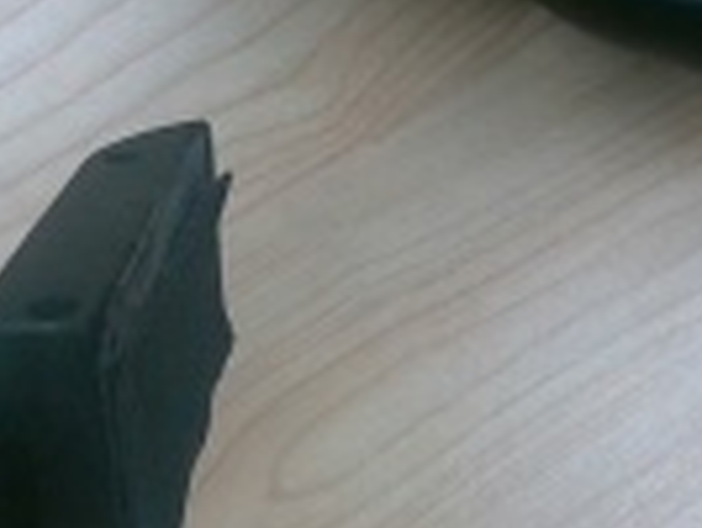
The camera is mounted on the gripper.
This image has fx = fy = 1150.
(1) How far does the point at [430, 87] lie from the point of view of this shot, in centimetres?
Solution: 22.0 centimetres
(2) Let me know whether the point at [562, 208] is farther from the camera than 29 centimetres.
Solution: no
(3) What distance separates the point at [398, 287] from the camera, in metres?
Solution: 0.216 metres
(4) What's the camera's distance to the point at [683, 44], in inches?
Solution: 7.1 inches
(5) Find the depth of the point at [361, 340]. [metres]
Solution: 0.215 metres
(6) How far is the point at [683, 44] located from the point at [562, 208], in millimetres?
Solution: 47 millimetres
